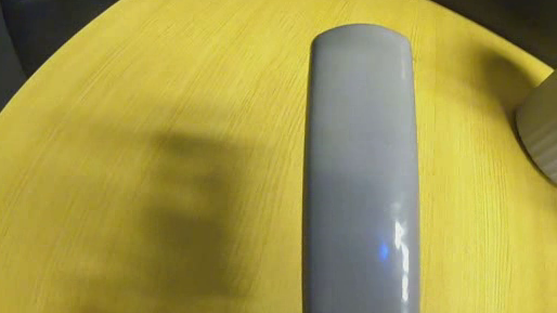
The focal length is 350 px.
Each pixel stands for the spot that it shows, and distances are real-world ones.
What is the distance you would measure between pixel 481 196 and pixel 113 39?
1.662 feet

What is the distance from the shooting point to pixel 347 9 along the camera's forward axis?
499 mm

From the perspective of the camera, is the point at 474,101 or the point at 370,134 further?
the point at 474,101

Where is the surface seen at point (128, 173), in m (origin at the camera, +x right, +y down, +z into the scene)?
(-0.141, 0.014, 0.301)

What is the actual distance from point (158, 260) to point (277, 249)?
10.2 cm

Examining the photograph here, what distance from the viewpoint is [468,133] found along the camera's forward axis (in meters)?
0.40

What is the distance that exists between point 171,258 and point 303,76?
0.27 meters

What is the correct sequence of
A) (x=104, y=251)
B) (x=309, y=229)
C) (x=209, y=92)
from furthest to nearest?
(x=209, y=92)
(x=104, y=251)
(x=309, y=229)

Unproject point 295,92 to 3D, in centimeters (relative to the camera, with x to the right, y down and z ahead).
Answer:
(1.6, -8.1, 38.2)

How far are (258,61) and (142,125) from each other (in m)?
0.16

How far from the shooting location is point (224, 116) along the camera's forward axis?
0.35 metres

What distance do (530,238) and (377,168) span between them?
366 mm

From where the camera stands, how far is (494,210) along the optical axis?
341 millimetres

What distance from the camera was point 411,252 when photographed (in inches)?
3.80

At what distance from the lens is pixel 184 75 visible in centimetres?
37.2

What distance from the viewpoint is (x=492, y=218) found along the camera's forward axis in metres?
0.33

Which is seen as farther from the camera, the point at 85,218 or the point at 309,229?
the point at 85,218

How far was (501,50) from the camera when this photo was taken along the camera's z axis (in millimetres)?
549

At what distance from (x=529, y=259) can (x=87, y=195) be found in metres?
0.48

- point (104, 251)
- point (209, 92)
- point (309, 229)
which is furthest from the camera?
point (209, 92)

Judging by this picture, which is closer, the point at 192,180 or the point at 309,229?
the point at 309,229

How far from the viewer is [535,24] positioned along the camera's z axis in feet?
1.61

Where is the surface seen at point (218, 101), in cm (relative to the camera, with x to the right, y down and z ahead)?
(-6.5, -6.6, 35.9)
